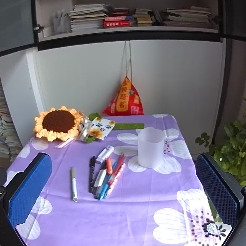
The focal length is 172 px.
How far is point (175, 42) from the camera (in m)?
0.808
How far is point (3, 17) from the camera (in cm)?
69.8
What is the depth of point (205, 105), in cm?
95.1
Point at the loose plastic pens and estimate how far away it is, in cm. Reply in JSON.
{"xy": [107, 177], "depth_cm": 42.8}
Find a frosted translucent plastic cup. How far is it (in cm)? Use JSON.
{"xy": [150, 147], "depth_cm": 42.9}
